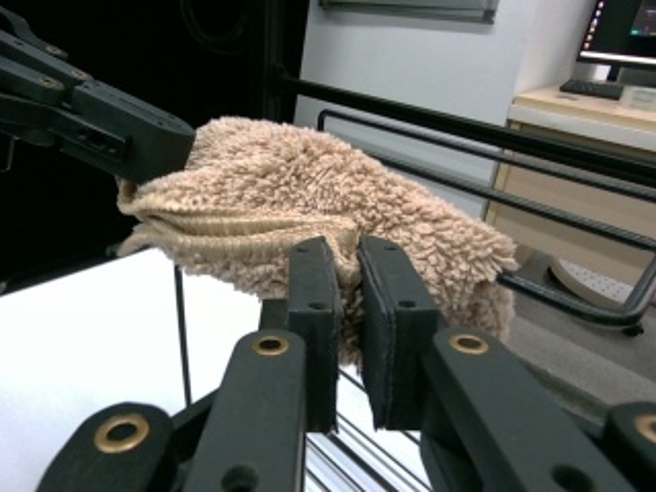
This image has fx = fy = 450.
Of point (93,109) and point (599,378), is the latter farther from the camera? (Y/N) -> Y
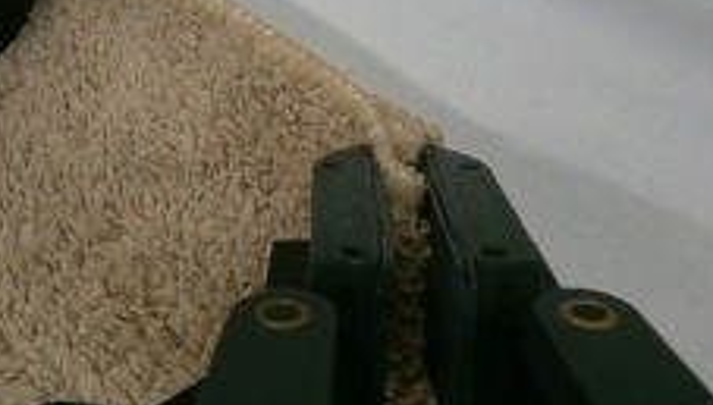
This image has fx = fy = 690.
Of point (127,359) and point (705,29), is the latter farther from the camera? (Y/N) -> Y
